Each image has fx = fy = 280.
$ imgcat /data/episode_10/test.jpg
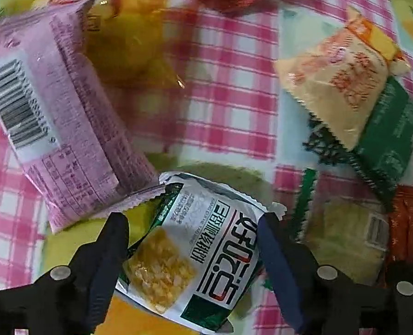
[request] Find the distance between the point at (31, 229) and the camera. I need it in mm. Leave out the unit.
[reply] 131
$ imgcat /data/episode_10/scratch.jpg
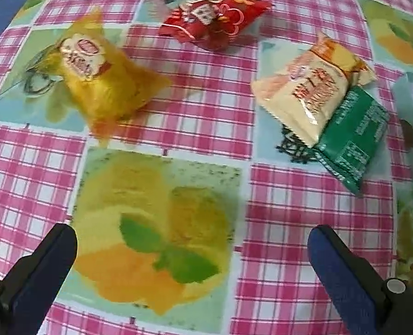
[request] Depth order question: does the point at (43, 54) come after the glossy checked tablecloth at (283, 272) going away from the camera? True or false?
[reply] true
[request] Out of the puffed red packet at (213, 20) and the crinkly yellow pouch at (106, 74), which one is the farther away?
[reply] puffed red packet
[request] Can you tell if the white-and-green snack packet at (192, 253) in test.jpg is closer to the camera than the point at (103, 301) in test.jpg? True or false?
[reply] false
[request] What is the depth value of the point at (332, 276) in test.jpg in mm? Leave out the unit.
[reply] 75
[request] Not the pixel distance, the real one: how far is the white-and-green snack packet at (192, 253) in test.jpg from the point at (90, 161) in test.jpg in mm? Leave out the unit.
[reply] 57
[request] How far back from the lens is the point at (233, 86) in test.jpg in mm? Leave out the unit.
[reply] 166
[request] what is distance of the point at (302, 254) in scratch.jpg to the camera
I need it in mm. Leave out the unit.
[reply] 182
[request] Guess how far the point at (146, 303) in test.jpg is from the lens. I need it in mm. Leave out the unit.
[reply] 106
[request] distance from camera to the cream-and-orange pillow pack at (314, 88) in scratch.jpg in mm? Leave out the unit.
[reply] 188
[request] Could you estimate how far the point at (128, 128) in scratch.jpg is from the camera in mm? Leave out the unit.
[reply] 209
